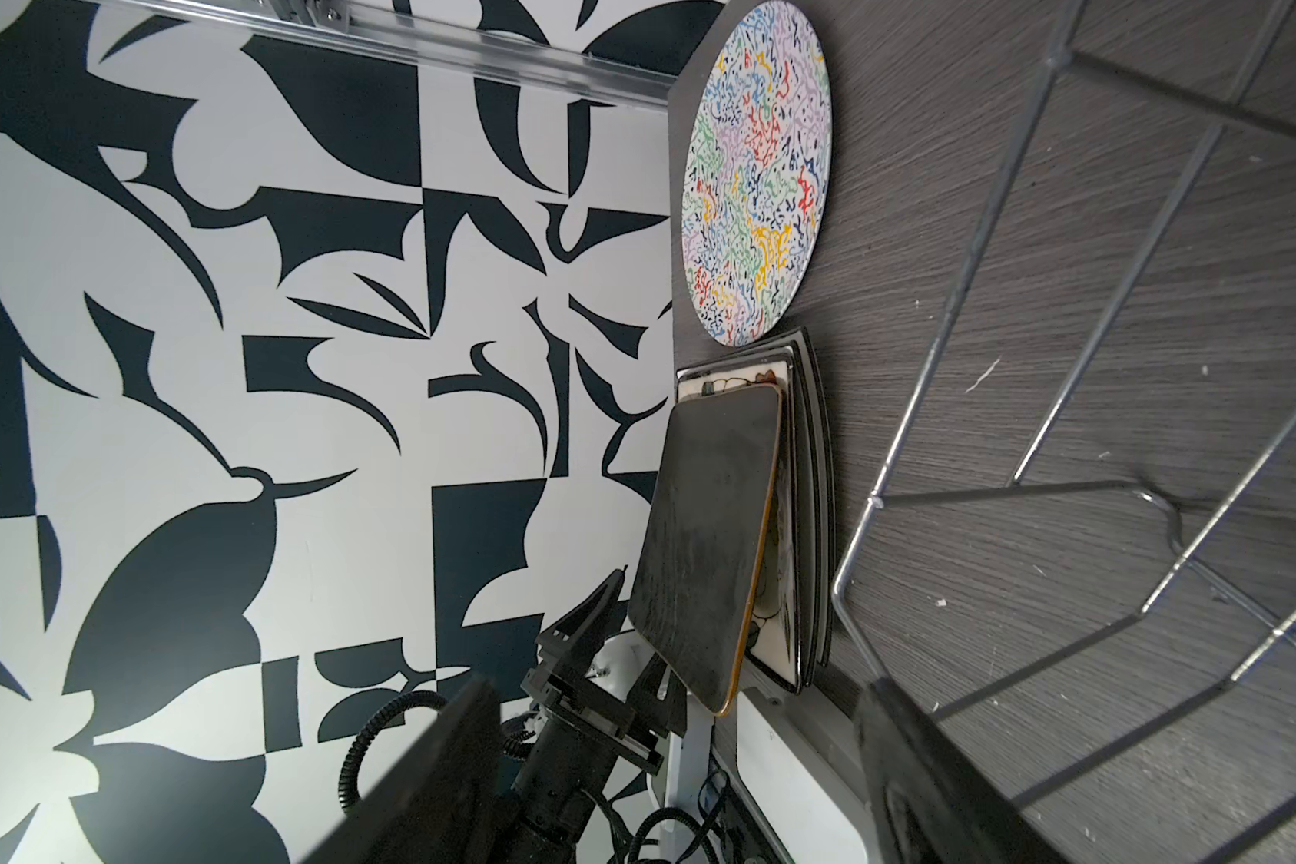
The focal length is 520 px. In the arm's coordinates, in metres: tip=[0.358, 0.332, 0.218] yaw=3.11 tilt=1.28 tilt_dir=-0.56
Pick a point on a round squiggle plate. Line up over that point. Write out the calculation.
Round squiggle plate: at (764, 117)
Spot straight below the gripper: (1282, 588)
Error right in the image ≈ -0.273 m
Error up in the image ≈ 0.286 m
Image right, in the arm's axes = (cos(yaw), sin(yaw)) = (cos(3.11), sin(3.11)) = (-1.000, 0.032)
Image up, in the arm's axes = (-sin(yaw), cos(yaw)) = (-0.032, -1.000)
Move = error right × image right + error up × image up = -0.273 × (-1.000, 0.032) + 0.286 × (-0.032, -1.000) = (0.264, -0.295) m
Goal = tip + move = (0.358, 0.332) + (0.264, -0.295) = (0.622, 0.037) m
Distance to move = √(0.264² + (-0.295)²) = 0.396 m
Lined up to begin with (within 0.02 m)? 0.396 ≥ 0.02, so no
